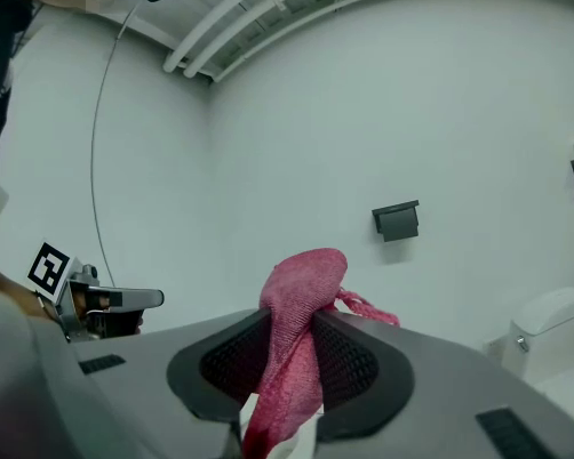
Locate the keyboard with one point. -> I can't answer that: there isn't a keyboard in the photo.
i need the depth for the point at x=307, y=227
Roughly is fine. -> 34 inches.
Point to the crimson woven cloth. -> x=291, y=363
